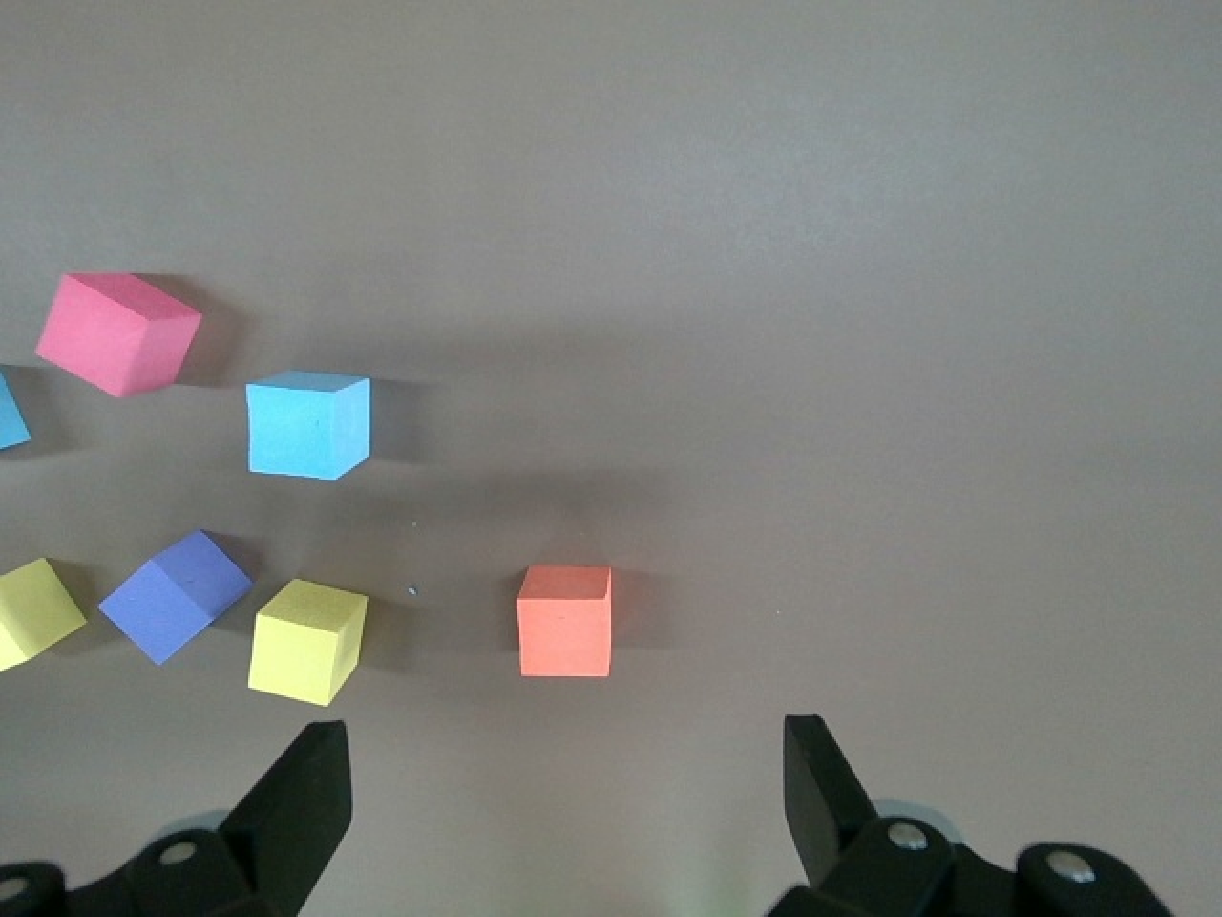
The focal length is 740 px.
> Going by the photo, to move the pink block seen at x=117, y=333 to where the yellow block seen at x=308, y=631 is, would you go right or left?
right
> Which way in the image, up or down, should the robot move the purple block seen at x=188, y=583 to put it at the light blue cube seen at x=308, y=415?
up
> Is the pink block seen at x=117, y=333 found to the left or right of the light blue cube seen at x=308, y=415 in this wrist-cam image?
left
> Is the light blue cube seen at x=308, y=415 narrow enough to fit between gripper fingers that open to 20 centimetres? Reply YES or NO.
YES.
